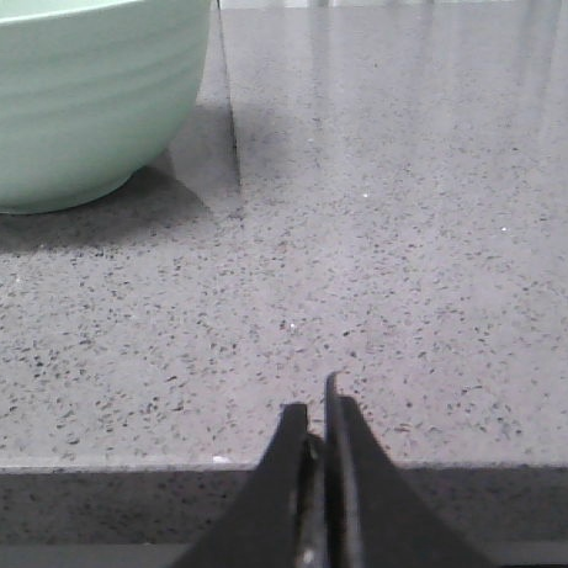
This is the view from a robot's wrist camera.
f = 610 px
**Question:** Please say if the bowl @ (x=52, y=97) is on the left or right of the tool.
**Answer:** Left for the bowl @ (x=52, y=97).

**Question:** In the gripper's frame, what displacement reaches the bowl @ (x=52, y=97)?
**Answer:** Go 100mm left, 55mm up and 138mm forward.

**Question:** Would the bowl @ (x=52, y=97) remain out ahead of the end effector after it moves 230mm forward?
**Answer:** no

